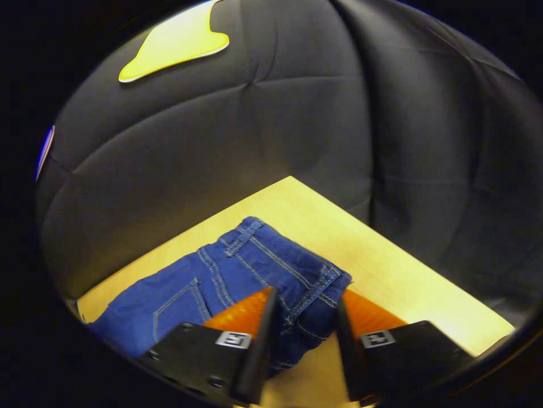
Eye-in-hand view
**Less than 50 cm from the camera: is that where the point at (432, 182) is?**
Yes

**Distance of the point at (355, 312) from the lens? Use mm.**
84 mm

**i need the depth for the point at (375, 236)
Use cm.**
19.6 cm

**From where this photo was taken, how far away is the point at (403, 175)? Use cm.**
36.5 cm

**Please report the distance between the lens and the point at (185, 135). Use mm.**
257 mm

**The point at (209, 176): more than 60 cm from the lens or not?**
No

